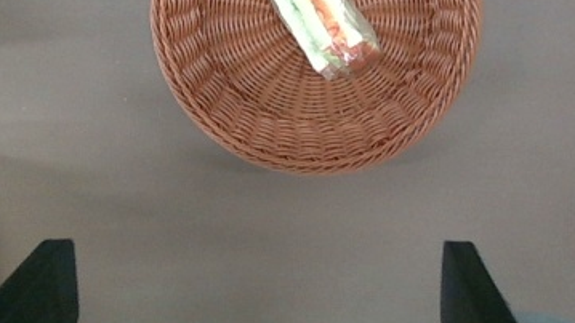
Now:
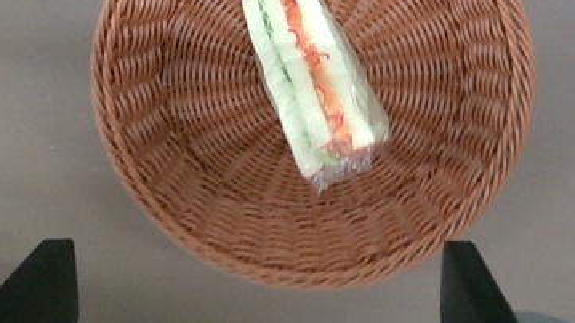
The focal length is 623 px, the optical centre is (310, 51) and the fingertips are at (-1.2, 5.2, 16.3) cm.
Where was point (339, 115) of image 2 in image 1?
[335, 26]
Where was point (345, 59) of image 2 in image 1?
out of view
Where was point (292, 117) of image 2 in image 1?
[302, 32]
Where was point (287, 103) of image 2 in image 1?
[297, 24]
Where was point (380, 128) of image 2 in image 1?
[367, 34]
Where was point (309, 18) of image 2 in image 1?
out of view
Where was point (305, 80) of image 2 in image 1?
[308, 6]
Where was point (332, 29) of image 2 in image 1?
out of view
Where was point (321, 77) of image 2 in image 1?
[319, 2]
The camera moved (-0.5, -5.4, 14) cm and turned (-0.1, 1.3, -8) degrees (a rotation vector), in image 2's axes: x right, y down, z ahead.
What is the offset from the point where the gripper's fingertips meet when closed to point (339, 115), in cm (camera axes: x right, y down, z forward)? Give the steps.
Same point in image 1: (335, 26)
Lens distortion: small
With the camera's turn undone = (335, 26) rotated by (0.1, -1.3, 8) degrees = (324, 28)
Parallax in y = 28 - 115 = -87 px
Pixels from centre = 28 - 51 = -23 px
Depth = (focal length * move down - pixels from centre * move ahead) / parallax = (623 * (-5.4) - (-23) * 14) / (-87) = (-3364.2 - (-322)) / (-87) = -3042.2 / (-87) = 35.0 cm
Right of the camera = (x - centre x) * depth / focal length = (339 - 310) * 35.0 / 623 = 1.6 cm
Down from the camera = (y - centre y) * depth / focal length = (115 - 51) * 35.0 / 623 = 3.6 cm
Offset = (right, down, depth) - fingertips = (1.6, 3.6, 35.0) - (-1.2, 5.2, 16.3) = (2.8, -1.6, 18.7) cm
Between the fingers? no
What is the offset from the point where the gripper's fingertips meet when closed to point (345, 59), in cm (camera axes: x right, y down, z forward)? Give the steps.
Same point in image 1: out of view, so can't triangulate
Estimated depth ~ 36.7 cm
Right of the camera = (x - centre x) * depth / focal length = (345 - 310) * 36.7 / 623 = 2.1 cm
Down from the camera = (y - centre y) * depth / focal length = (59 - 51) * 36.7 / 623 = 0.5 cm
Offset = (right, down, depth) - fingertips = (2.1, 0.5, 36.7) - (-1.2, 5.2, 16.3) = (3.3, -4.7, 20.4) cm
Between the fingers? no
